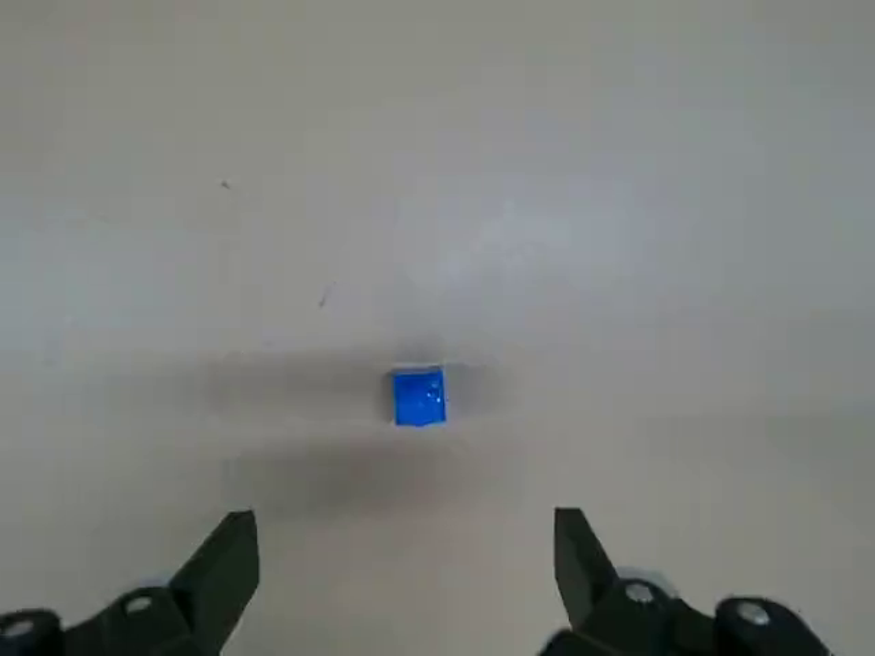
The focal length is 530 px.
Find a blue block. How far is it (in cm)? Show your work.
Pixel: (417, 388)
Opposite edges: (417, 369), (421, 425)
Size in the image = sqrt((421 - 417)**2 + (425 - 369)**2) = 56 px
True size ~ 3.5 cm
Depth = focal length * true size / size in the image = 530 * 3.5 / 56 = 33.1 cm
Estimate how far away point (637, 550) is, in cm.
35.9
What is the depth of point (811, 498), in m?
0.357
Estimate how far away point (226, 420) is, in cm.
35.3
